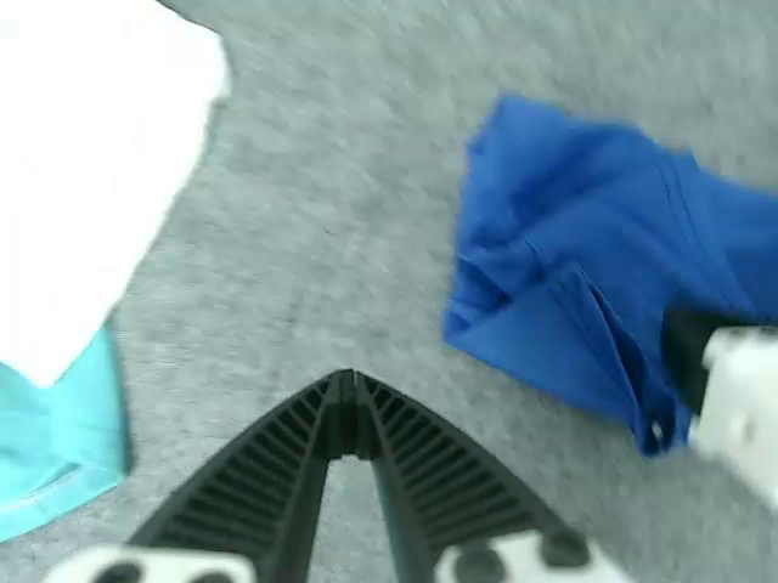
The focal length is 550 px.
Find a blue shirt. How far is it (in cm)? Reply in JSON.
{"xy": [584, 279], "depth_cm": 26.1}
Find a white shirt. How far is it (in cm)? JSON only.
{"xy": [85, 158], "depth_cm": 27.3}
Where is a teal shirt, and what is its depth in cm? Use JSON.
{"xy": [49, 437], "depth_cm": 27.0}
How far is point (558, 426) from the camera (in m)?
0.288
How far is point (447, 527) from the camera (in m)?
0.083
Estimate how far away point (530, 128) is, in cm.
25.9
